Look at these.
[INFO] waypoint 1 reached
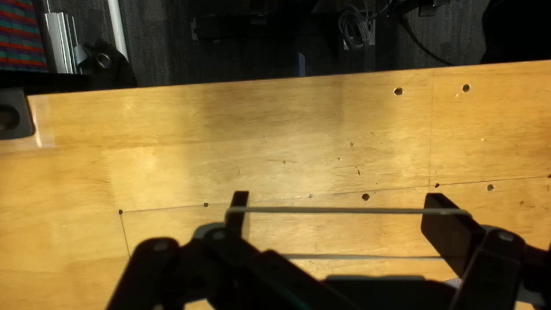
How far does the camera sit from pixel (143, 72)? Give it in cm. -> Depth: 119.6 centimetres.
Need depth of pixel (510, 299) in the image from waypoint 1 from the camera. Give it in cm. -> I'd estimate 7.9 centimetres.
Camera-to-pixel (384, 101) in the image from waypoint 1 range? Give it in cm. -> Close to 38.6 centimetres.
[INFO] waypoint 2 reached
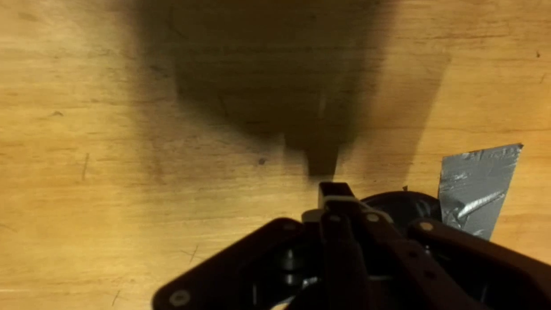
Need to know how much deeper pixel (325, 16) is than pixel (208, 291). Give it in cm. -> 6.0 centimetres behind.
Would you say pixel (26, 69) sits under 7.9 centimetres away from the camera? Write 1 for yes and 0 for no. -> 0
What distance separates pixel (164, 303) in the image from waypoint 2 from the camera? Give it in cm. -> Approximately 8.3 centimetres.
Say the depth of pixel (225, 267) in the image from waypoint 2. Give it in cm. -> Its depth is about 9.7 centimetres.
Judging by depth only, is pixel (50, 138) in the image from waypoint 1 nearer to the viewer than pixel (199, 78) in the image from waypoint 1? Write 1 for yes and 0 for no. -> 1
